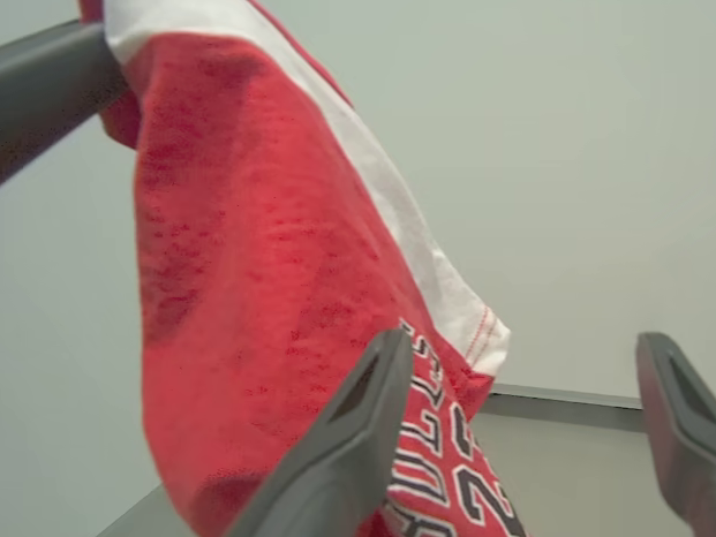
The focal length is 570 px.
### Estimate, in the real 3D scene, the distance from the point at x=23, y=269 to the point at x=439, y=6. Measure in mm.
598

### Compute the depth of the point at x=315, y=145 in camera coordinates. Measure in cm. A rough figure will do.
15

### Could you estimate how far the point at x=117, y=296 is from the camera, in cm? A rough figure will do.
84

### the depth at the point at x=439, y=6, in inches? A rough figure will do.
30

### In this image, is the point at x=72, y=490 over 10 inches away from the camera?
Yes.

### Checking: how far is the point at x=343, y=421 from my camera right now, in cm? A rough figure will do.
9

